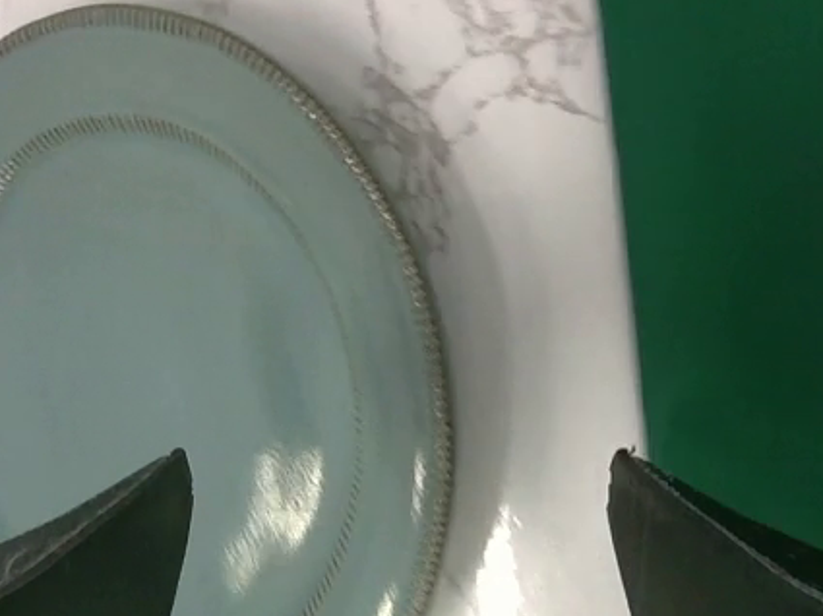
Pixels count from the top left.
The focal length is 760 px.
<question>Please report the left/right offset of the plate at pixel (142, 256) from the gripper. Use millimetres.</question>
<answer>73 millimetres left</answer>
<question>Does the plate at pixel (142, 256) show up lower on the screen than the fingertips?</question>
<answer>no</answer>
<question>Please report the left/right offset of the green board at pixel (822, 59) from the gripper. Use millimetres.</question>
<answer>77 millimetres right</answer>
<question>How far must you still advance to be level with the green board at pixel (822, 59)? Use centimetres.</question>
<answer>4.9 centimetres</answer>
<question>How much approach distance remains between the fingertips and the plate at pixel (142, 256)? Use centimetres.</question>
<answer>8.4 centimetres</answer>
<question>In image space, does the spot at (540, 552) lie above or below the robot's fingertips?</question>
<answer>below</answer>
